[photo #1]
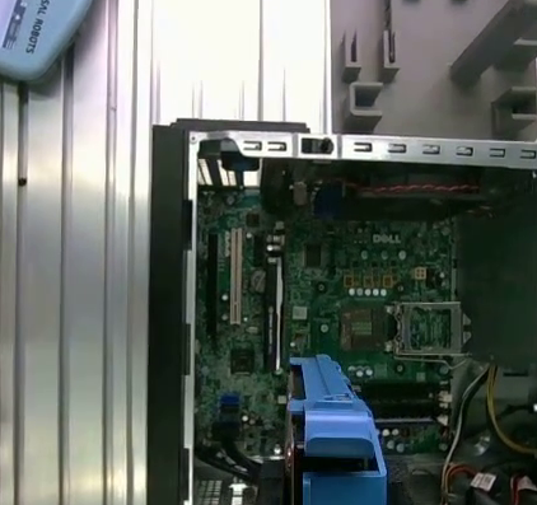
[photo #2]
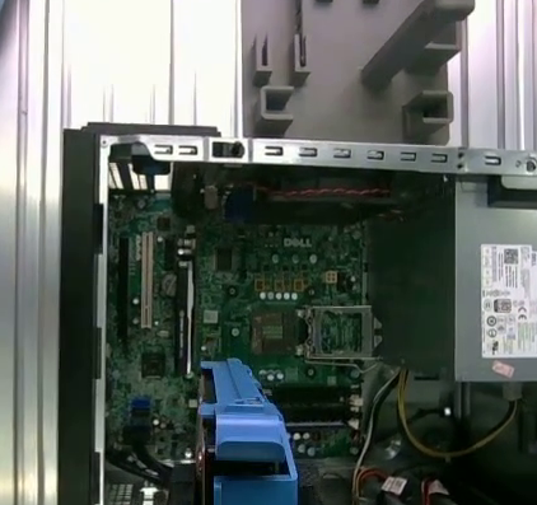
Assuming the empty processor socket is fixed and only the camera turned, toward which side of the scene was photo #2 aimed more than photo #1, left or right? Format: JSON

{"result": "right"}

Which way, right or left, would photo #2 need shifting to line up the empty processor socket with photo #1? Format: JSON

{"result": "right"}

